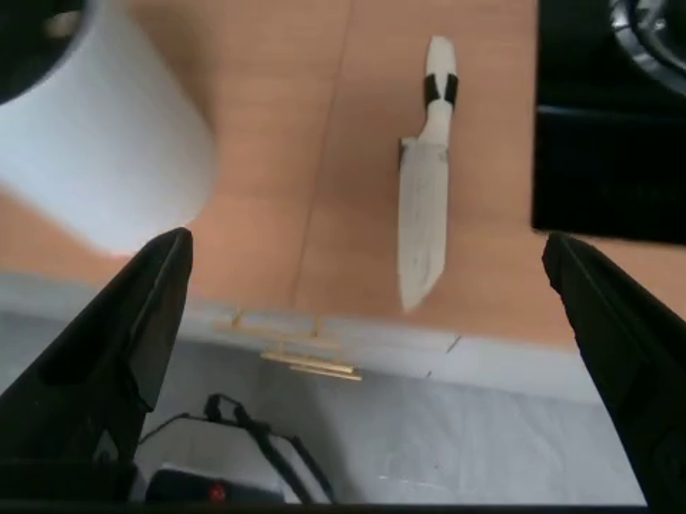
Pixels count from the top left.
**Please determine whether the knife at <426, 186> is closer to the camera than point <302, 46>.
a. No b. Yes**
b

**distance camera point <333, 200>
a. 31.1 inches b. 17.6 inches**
b

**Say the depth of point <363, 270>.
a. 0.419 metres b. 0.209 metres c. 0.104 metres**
a

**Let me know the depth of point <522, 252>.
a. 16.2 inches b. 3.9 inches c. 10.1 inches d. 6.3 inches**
a

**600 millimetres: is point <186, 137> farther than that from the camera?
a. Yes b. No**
b

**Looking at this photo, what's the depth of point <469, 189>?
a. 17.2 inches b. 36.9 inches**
a

